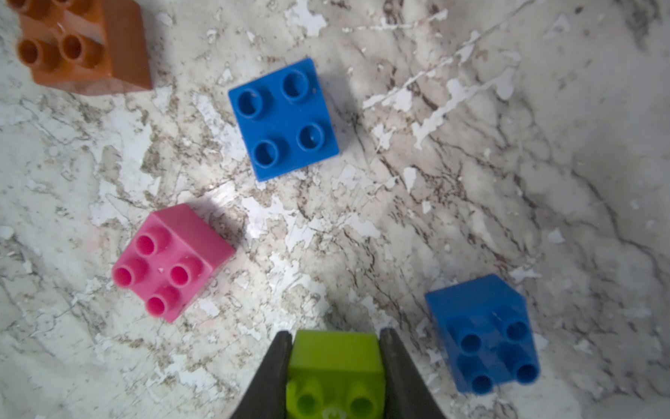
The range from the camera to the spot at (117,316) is 12.5 cm.
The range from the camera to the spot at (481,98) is 10.0 cm.
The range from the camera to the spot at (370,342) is 9.1 cm.
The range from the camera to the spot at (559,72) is 9.8 cm.
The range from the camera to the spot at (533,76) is 9.8 cm.
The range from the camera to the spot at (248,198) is 11.2 cm.
